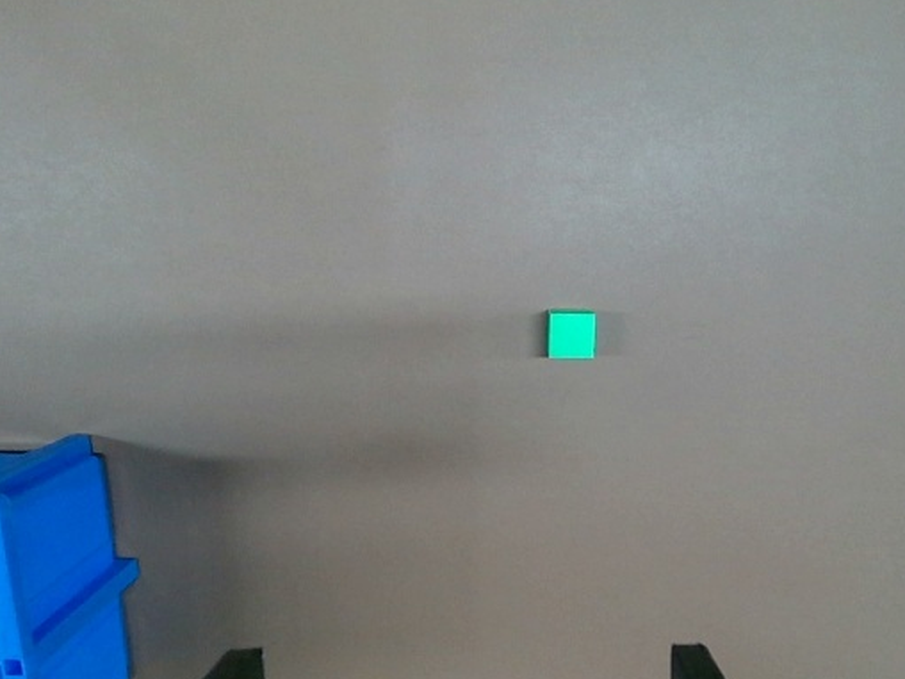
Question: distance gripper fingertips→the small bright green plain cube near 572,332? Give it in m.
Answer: I'd put it at 0.391 m.

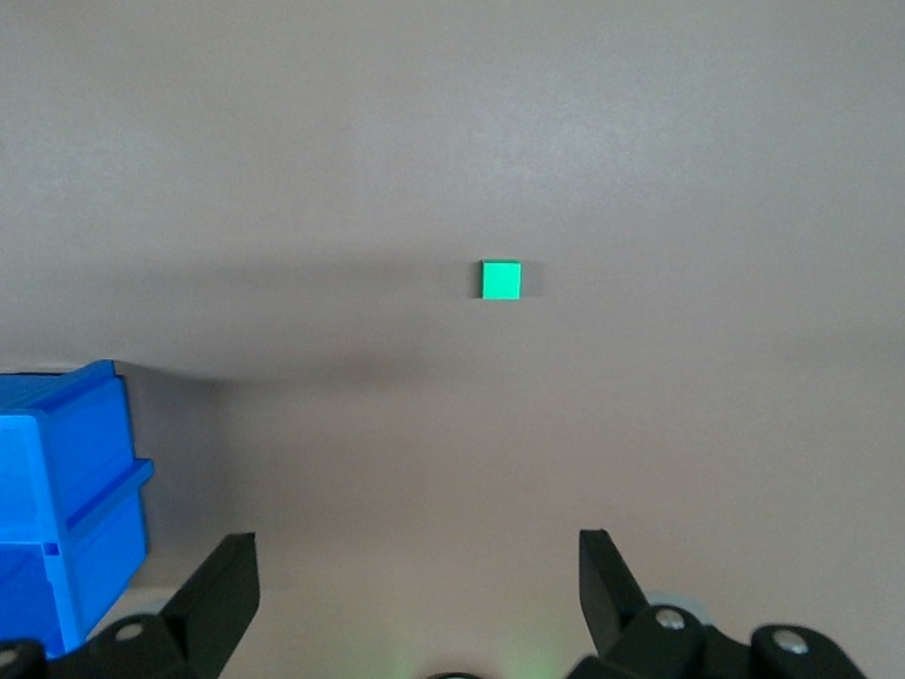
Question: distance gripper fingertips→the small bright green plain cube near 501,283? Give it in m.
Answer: I'd put it at 0.381 m.

